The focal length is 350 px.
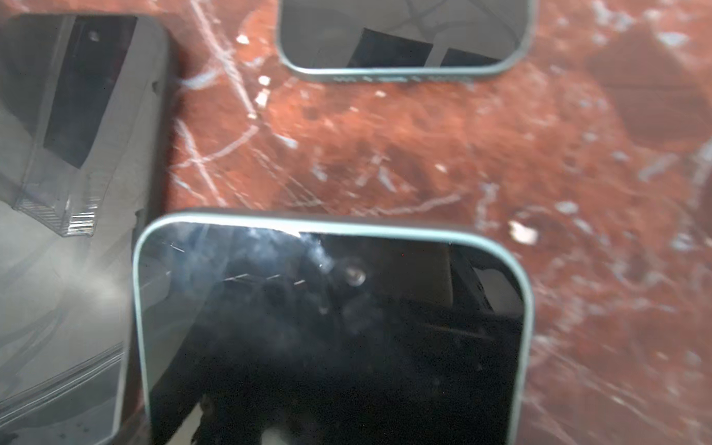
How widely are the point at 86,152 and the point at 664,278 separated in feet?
0.569

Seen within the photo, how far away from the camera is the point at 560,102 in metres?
0.106

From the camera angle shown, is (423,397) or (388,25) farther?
(388,25)

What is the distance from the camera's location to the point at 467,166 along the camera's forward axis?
0.106 metres

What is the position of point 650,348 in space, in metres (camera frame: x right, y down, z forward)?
(0.074, 0.030, 0.104)

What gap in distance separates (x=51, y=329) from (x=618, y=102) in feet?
0.606

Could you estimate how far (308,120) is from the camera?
0.357 feet

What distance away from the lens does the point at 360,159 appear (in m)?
0.108

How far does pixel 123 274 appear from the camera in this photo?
0.346 ft

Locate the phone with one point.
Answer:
[331, 364]

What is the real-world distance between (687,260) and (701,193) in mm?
16

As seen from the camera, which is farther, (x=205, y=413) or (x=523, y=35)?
(x=523, y=35)

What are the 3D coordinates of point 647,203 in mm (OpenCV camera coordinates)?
(75, -5, 104)

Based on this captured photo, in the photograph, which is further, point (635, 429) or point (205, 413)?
point (635, 429)

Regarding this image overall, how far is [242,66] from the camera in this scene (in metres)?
0.110

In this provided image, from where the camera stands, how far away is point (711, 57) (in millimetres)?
104

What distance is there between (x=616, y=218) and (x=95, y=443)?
0.546 ft

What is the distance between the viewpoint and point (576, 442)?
0.341 ft
